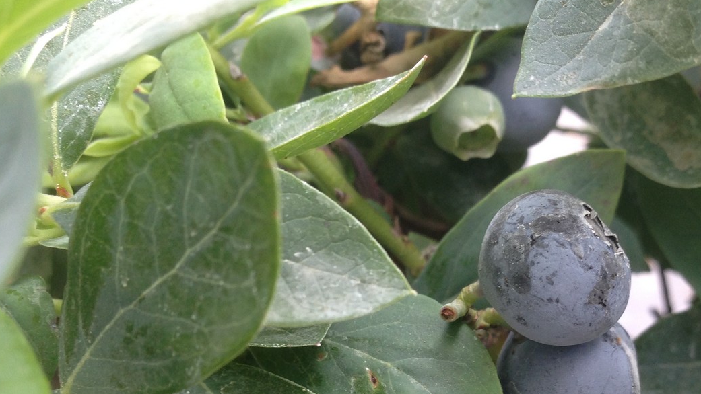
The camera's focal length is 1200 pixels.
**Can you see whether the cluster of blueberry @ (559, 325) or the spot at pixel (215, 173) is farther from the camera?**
That's the cluster of blueberry @ (559, 325).

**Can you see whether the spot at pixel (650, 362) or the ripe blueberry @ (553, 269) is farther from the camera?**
That's the spot at pixel (650, 362).

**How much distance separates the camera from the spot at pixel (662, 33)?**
About 12.3 cm from the camera.

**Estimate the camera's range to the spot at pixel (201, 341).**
The depth is 10.0 cm.

